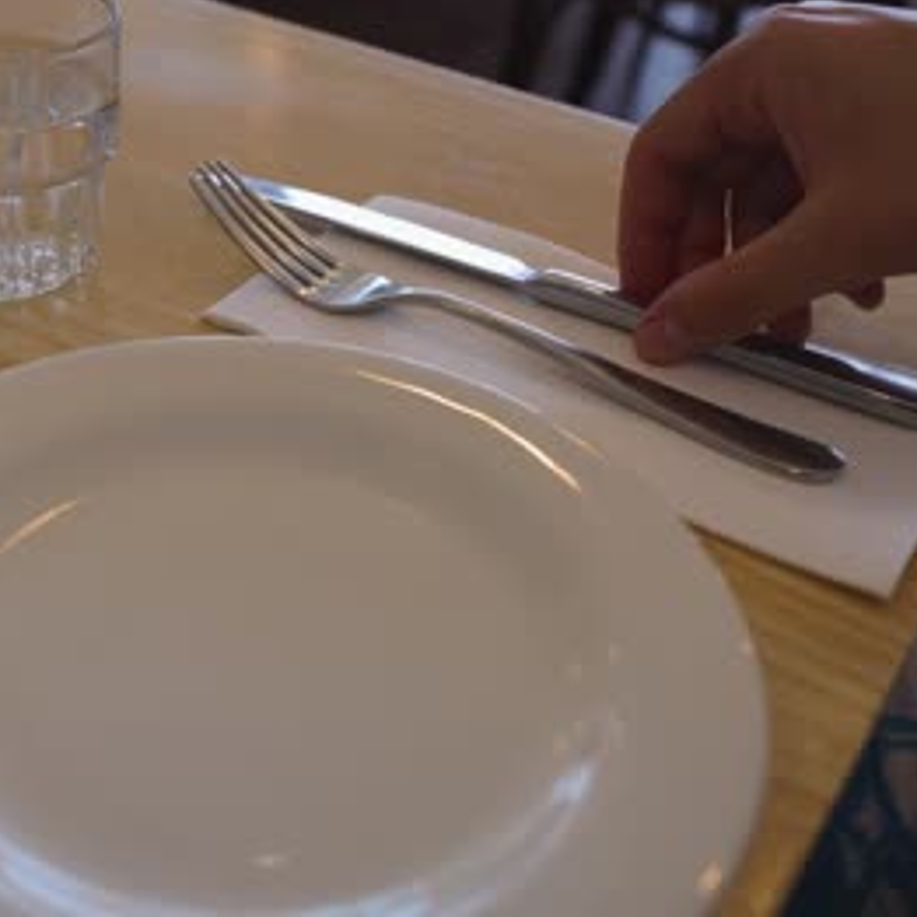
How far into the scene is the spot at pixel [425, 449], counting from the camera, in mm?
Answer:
Its depth is about 508 mm.
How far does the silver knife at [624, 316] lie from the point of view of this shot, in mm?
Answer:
It's roughly 589 mm from the lens.
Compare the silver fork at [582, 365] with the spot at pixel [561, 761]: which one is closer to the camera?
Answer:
That would be the spot at pixel [561, 761].
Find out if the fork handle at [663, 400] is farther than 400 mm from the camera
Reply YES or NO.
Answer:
YES
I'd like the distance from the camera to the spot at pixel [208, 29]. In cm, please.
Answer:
That's 74.3 cm.
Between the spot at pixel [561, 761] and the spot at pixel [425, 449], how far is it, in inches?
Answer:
Estimated: 3.7 in.
